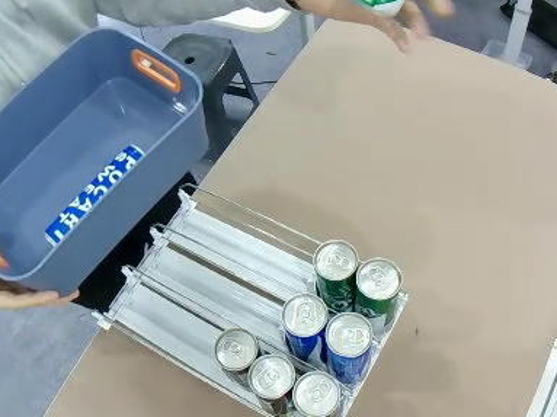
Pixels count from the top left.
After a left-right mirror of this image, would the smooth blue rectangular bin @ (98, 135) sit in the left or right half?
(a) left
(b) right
b
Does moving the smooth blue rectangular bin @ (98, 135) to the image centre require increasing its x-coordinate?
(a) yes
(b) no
a
